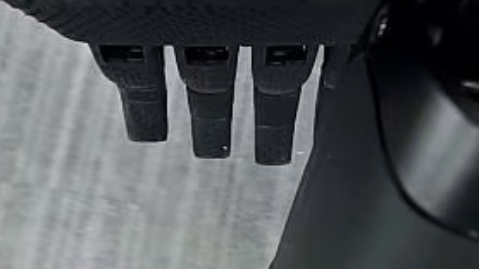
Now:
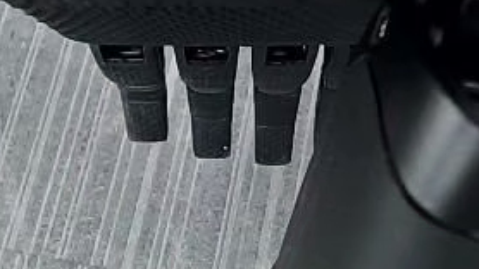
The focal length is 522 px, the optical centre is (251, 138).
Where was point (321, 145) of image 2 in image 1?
on the gripper
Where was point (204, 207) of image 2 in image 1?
hidden
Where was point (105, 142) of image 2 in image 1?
[28, 58]
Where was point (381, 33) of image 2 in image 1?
on the gripper
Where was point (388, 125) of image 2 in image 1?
on the gripper
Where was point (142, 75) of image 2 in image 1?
on the gripper
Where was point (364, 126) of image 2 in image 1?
on the gripper
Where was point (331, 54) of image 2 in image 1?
on the gripper
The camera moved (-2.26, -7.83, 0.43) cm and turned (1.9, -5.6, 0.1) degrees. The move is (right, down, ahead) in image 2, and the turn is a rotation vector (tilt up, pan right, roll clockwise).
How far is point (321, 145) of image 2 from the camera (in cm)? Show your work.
Match in image 1: it moves with the camera, so can't triangulate
Depth ≈ 7.6 cm
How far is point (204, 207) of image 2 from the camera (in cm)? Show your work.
Match in image 1: hidden, so can't triangulate
Depth ≈ 62.0 cm
